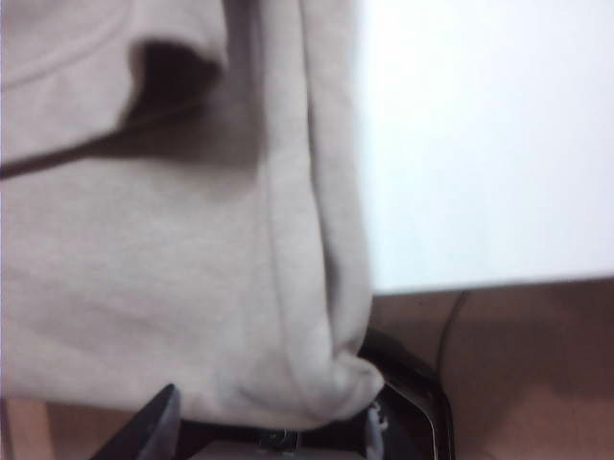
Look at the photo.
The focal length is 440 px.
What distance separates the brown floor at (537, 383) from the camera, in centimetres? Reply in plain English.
From the viewpoint of this photo, the brown floor at (537, 383) is 84.5 cm away.

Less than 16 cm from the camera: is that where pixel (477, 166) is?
Yes.

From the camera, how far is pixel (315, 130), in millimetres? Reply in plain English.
The camera sees pixel (315, 130) at a depth of 96 mm.

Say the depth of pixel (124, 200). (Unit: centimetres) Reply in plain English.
The range from the camera to pixel (124, 200) is 11.6 cm.

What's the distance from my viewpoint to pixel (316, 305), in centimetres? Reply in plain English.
The distance from the camera to pixel (316, 305) is 8.7 cm.

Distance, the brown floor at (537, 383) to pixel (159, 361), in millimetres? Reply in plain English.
The distance of the brown floor at (537, 383) from pixel (159, 361) is about 912 mm.

